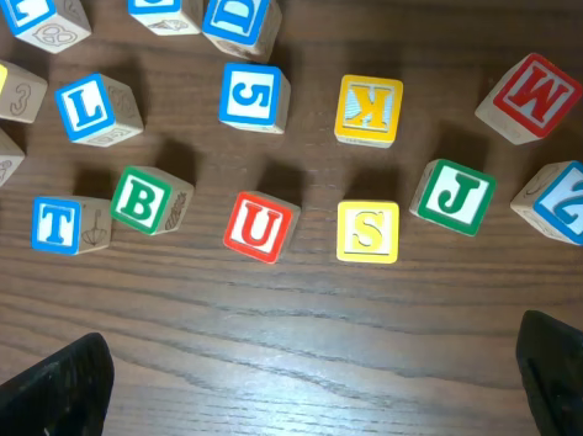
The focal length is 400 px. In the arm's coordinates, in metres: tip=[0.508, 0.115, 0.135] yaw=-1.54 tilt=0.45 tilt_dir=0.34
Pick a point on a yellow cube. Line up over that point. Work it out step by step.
Yellow cube: at (367, 238)
Where the gripper would land: (337, 273)
Gap right in the picture ≈ 0.017 m
Gap up in the picture ≈ 0.022 m
Picture right, in the arm's axes = (cos(yaw), sin(yaw)) = (cos(-1.54), sin(-1.54)) = (0.031, -1.000)
Picture up, in the arm's axes = (-sin(yaw), cos(yaw)) = (1.000, 0.031)
Move = gap right · picture right + gap up · picture up = 0.017 · (0.031, -1.000) + 0.022 · (1.000, 0.031) = (0.023, -0.016) m
Goal = tip + move = (0.508, 0.115) + (0.023, -0.016) = (0.531, 0.099) m
Length of the move = √(0.023² + (-0.016)²) = 0.028 m
Lined up to begin with (within 0.02 m)? 0.028 ≥ 0.02, so no
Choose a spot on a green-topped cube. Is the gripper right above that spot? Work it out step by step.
Green-topped cube: at (455, 191)
Where the gripper would land: (337, 273)
Gap right in the picture ≈ 0.058 m
Gap up in the picture ≈ 0.046 m
Picture right, in the arm's axes = (cos(yaw), sin(yaw)) = (cos(-1.54), sin(-1.54)) = (0.031, -1.000)
Picture up, in the arm's axes = (-sin(yaw), cos(yaw)) = (1.000, 0.031)
Move = gap right · picture right + gap up · picture up = 0.058 · (0.031, -1.000) + 0.046 · (1.000, 0.031) = (0.048, -0.057) m
Goal = tip + move = (0.508, 0.115) + (0.048, -0.057) = (0.556, 0.058) m
Length of the move = √(0.048² + (-0.057)²) = 0.075 m
Lined up (within 0.02 m)? 0.075 ≥ 0.02, so no
